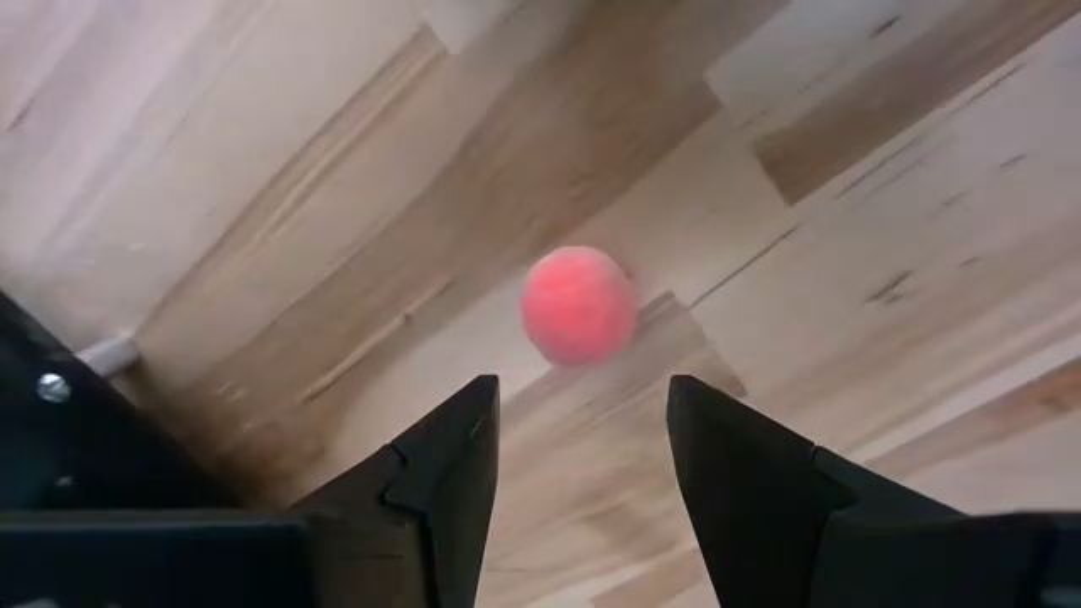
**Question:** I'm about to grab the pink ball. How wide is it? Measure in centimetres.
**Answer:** 3.6 cm.

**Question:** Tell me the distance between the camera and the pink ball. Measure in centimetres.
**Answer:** 16.4 cm.

